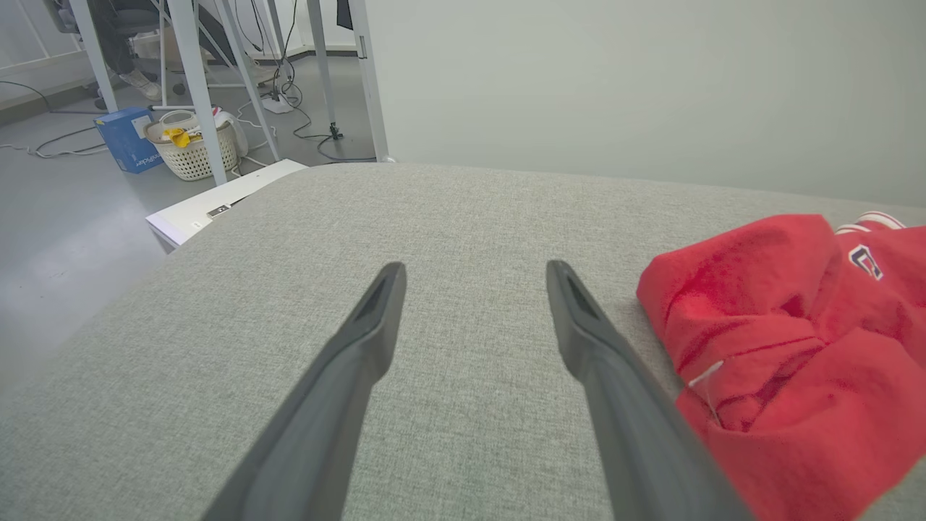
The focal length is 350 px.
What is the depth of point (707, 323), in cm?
14.1
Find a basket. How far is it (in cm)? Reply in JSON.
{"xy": [184, 160], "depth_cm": 102.2}
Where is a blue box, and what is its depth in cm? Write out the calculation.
Pixel: (120, 125)
Opposite edges: (120, 110), (140, 172)
Apparent size = sqrt((140 - 120)^2 + (172 - 110)^2) = 65 px
Real size ≈ 19.6 cm
Distance from the camera = focal length * real size / apparent size = 350 * 19.6 / 65 = 105.5 cm
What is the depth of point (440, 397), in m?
0.166
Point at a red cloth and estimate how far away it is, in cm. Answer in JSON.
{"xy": [805, 413], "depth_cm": 11.5}
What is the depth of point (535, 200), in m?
0.305
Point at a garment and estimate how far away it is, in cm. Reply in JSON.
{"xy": [113, 45], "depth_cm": 152.9}
